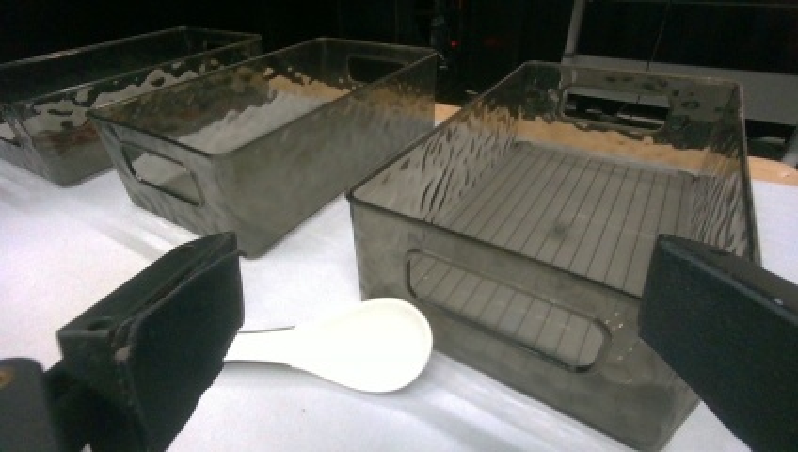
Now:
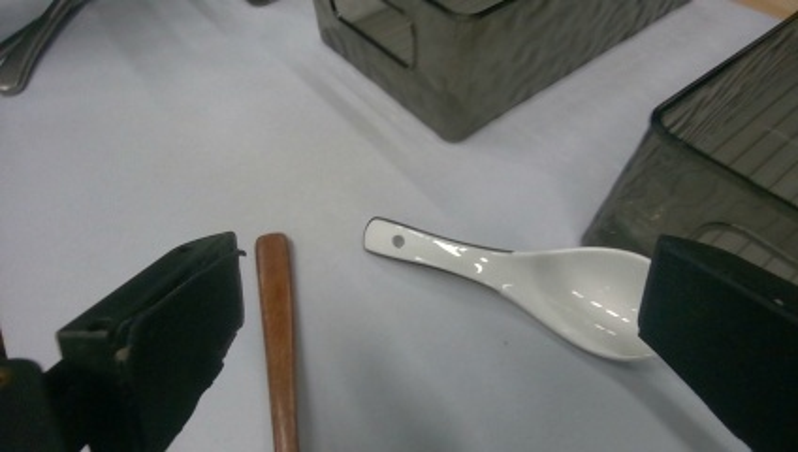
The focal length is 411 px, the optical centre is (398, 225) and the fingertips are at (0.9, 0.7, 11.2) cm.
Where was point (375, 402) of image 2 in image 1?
out of view
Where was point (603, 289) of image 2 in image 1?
[376, 335]
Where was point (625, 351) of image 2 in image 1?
[402, 380]
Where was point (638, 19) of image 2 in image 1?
[393, 145]
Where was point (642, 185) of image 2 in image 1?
[363, 240]
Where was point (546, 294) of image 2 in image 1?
[331, 355]
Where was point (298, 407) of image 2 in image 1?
out of view
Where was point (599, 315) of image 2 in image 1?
[376, 358]
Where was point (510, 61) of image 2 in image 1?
[283, 185]
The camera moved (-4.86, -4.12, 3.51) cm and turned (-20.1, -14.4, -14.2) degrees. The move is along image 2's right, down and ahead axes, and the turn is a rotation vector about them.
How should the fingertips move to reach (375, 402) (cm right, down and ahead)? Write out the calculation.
In image 1: out of view, so can't triangulate
Depth by eye ≈ 15.9 cm
Right of the camera = (x − centre x) × depth / focal length = (375 − 398) × 15.9 / 411 = -0.9 cm
Down from the camera = (y − centre y) × depth / focal length = (402 − 225) × 15.9 / 411 = 6.8 cm
Offset = (right, down, depth) − fingertips = (-0.9, 6.8, 15.9) − (0.9, 0.7, 11.2) = (-1.8, 6.1, 4.7) cm
Would closing now pinch that exact spot? no
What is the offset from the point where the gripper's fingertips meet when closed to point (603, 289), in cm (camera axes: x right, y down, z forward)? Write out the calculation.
In image 1: (376, 335)
Lens distortion: small
With the camera's turn undone = (376, 335) rotated by (20.1, 14.4, 14.2) degrees = (471, 194)
Disparity in x = 471 − 603 = -132 px
Pixels from centre = 471 − 398 = 73 px
Depth = (focal length × move right − pixels from centre × move ahead) / disparity = (411 × (-4.86) − 73 × 3.51) / (-132) = (-1997.46 − 256.23) / (-132) = -2253.69 / (-132) = 17.1 cm
Right of the camera = (x − centre x) × depth / focal length = (603 − 398) × 17.1 / 411 = 8.5 cm
Down from the camera = (y − centre y) × depth / focal length = (289 − 225) × 17.1 / 411 = 2.7 cm
Offset = (right, down, depth) − fingertips = (8.5, 2.7, 17.1) − (0.9, 0.7, 11.2) = (7.6, 2.0, 5.9) cm
Would closing now pinch that exact spot? no
